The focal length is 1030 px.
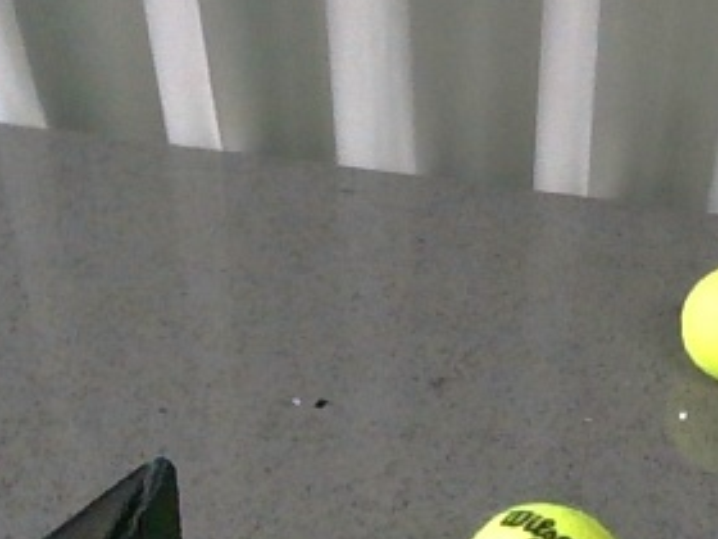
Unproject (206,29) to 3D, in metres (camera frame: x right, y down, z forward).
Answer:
(-0.107, -0.171, 0.756)

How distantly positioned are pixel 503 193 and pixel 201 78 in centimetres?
24.1

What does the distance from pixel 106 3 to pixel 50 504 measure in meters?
0.429

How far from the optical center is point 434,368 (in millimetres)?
562

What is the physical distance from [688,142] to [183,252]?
13.74 inches

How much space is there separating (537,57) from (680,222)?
154 mm

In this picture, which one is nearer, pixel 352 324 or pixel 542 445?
pixel 542 445

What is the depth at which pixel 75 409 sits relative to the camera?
54.1 centimetres

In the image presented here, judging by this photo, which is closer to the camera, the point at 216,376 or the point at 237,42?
the point at 216,376

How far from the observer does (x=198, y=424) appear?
1.728ft

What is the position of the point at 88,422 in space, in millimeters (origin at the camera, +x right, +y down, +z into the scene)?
(-133, 77, 532)

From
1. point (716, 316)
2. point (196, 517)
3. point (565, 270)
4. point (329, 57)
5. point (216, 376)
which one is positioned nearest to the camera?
point (196, 517)

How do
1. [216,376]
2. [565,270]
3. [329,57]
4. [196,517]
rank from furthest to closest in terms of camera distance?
1. [329,57]
2. [565,270]
3. [216,376]
4. [196,517]

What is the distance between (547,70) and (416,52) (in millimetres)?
93

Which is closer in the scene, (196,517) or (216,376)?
(196,517)

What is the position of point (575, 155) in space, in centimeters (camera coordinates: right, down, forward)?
(15.5, -8.1, 71.9)

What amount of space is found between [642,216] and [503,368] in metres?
0.219

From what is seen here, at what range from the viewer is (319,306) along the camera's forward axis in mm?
622

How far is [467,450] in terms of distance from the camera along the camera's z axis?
0.500m

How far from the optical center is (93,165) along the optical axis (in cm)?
81.1

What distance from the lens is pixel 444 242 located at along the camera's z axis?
690mm

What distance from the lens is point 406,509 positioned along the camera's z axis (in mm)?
466

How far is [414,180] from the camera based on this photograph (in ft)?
2.537
